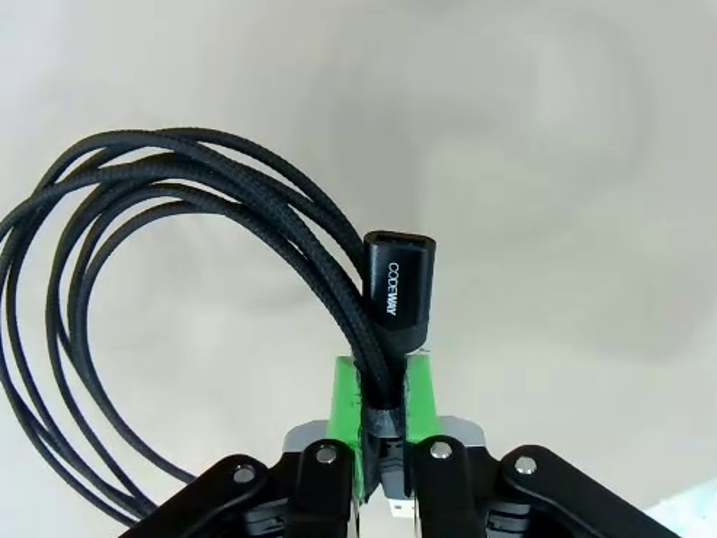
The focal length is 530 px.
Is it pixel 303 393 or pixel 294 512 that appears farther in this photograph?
pixel 303 393

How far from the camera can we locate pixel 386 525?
13.03 inches

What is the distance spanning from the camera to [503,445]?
0.314 m

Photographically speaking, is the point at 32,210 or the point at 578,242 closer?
the point at 32,210

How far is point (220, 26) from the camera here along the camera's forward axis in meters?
0.246

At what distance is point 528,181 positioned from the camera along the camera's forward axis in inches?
10.48

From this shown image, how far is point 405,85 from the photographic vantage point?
0.833 ft

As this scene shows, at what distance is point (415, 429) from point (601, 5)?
0.801 feet

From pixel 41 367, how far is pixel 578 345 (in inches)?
13.57

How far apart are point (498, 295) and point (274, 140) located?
5.79 inches

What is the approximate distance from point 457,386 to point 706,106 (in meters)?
0.223

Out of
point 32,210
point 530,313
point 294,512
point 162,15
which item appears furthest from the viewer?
point 530,313

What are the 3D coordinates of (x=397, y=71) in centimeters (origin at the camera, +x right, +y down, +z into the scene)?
(1.9, -9.9, 25.2)

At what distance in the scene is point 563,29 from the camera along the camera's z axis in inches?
9.51

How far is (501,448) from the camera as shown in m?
0.315

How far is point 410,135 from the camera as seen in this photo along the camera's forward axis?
0.261 metres

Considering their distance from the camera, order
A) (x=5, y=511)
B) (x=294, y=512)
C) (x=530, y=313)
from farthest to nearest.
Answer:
1. (x=5, y=511)
2. (x=530, y=313)
3. (x=294, y=512)

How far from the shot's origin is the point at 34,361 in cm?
30.6

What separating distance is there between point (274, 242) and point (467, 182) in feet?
0.510

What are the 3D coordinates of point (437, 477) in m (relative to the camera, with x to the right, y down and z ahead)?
(0.015, 0.041, 0.099)

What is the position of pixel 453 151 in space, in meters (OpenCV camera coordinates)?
(0.048, -0.060, 0.263)

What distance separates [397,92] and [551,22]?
9.0cm

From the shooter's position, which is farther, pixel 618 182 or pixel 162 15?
pixel 618 182
